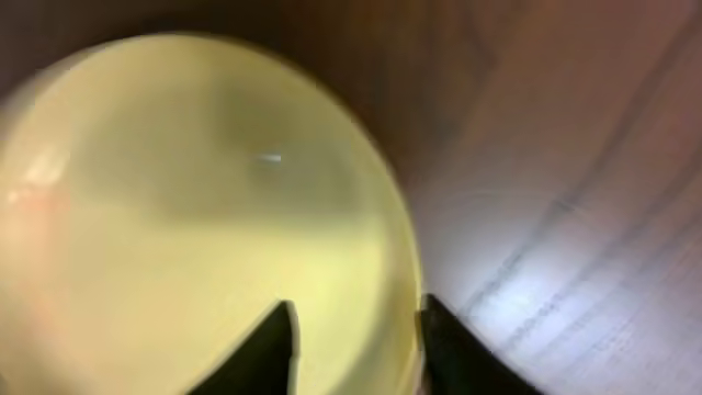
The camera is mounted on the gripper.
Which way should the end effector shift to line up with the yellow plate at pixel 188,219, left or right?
left

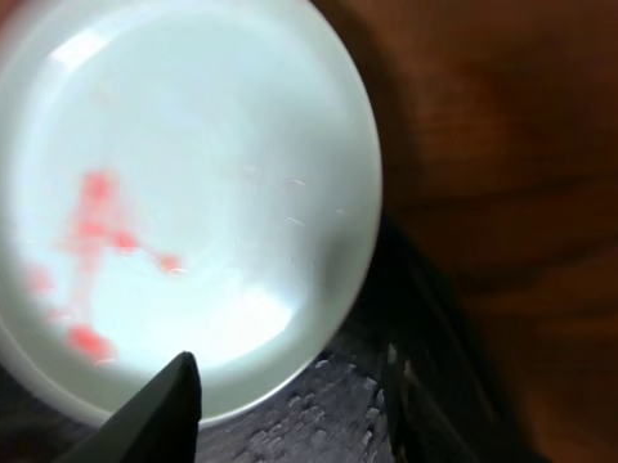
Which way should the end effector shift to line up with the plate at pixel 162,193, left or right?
left

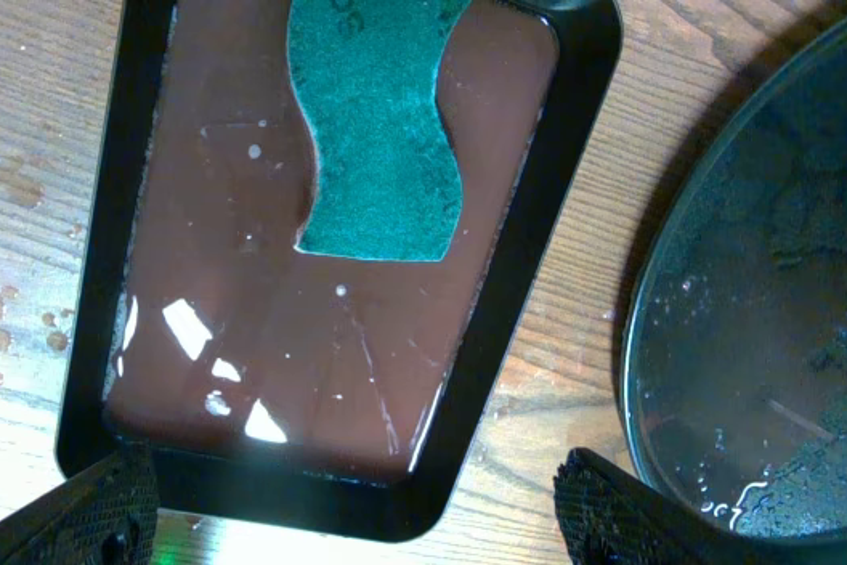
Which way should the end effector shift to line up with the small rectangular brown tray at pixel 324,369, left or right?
left

